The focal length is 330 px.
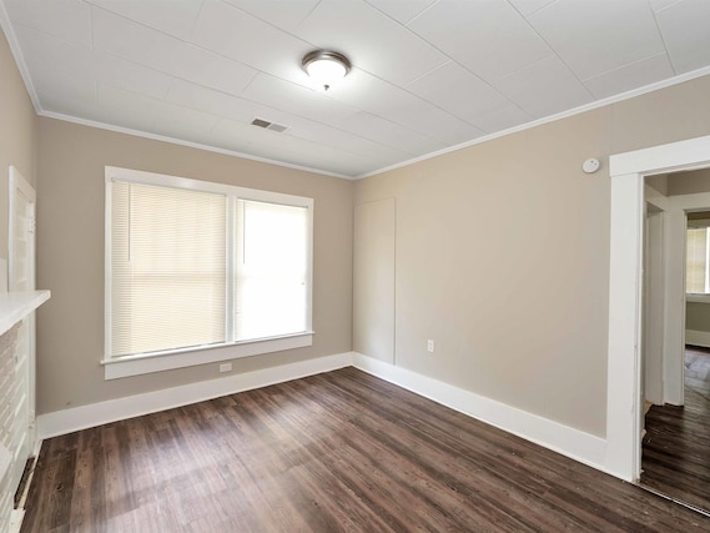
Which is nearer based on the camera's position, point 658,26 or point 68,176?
point 658,26

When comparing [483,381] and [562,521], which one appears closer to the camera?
[562,521]

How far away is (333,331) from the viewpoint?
4.66 m

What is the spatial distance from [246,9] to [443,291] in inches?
115

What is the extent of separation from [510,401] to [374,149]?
2813mm

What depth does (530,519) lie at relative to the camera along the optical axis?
76.7 inches

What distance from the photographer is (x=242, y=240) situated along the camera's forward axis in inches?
152

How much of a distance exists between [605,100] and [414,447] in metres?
3.02

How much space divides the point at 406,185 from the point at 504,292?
1.73 m

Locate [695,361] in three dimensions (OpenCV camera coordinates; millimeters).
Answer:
(5204, 1451, 5100)

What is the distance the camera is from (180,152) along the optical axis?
11.1 ft

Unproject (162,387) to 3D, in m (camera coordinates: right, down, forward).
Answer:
(-1.93, 1.21, 3.31)

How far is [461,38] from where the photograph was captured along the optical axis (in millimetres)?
1797

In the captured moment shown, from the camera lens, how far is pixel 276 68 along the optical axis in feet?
6.83

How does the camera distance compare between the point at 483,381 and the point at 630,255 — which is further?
the point at 483,381

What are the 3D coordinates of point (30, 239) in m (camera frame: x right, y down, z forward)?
(-2.43, -0.20, 2.47)

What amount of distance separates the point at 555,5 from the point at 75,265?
3.84 meters

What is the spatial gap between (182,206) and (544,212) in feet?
11.3

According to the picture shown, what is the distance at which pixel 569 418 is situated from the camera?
2634mm

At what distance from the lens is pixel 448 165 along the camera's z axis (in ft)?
11.6

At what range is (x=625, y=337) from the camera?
235cm

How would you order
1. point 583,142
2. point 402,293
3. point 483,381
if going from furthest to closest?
point 402,293
point 483,381
point 583,142

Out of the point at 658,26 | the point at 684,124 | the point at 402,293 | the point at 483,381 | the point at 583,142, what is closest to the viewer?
the point at 658,26
